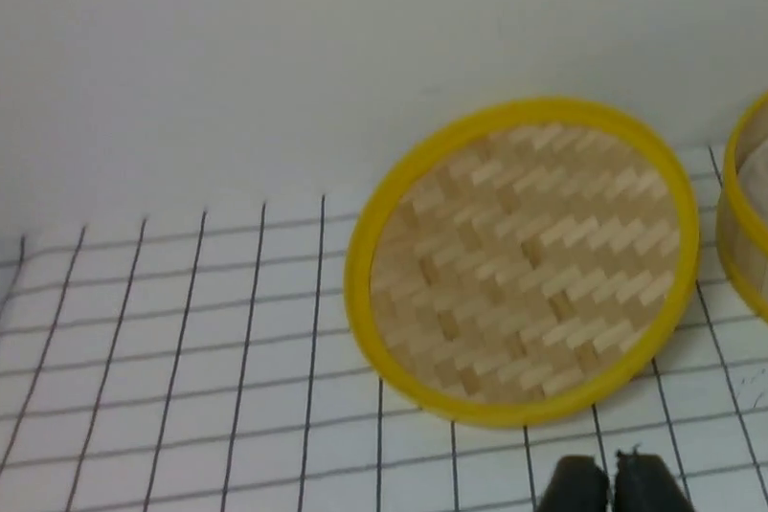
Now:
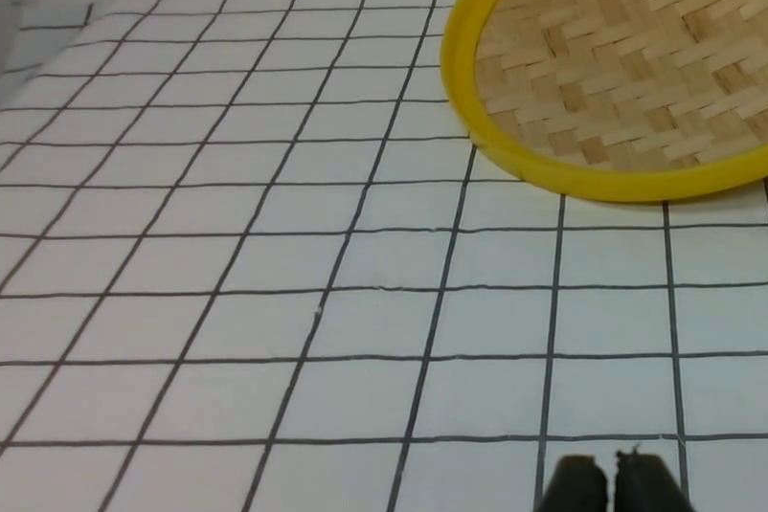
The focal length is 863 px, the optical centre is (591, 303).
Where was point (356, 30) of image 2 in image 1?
[264, 253]
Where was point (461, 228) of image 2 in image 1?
[383, 463]
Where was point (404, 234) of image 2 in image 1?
[343, 473]
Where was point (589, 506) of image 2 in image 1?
on the gripper
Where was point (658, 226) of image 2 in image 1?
[521, 443]
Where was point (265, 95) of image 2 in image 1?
[205, 338]
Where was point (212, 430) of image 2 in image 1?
out of view
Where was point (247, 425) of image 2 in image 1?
out of view
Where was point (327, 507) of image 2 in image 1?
out of view
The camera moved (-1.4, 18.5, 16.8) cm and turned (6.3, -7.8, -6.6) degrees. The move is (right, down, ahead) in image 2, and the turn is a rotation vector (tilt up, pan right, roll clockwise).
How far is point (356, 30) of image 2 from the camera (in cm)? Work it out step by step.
In image 1: (264, 253)
Lens distortion: small
Corrected for the turn = (264, 253) rotated by (-6.3, 7.8, 6.6) degrees = (395, 319)
Shift in y = 319 - 30 = 289 px
Pixels from centre = 319 - 303 = 16 px
Depth = (focal length * move down - pixels from centre * move ahead) / shift = (863 * 18.5 - 16 * 16.8) / 289 = (15965.5 - 268.8) / 289 = 15696.7 / 289 = 54.3 cm
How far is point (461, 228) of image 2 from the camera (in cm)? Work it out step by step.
In image 1: (383, 463)
Lens distortion: small
Corrected for the turn = (383, 463) rotated by (-6.3, 7.8, 6.6) degrees = (478, 540)
Shift in y = 540 - 228 = 312 px
Pixels from centre = 540 - 303 = 237 px
Depth = (focal length * move down - pixels from centre * move ahead) / shift = (863 * 18.5 - 237 * 16.8) / 312 = (15965.5 - 3981.6) / 312 = 11983.9 / 312 = 38.4 cm
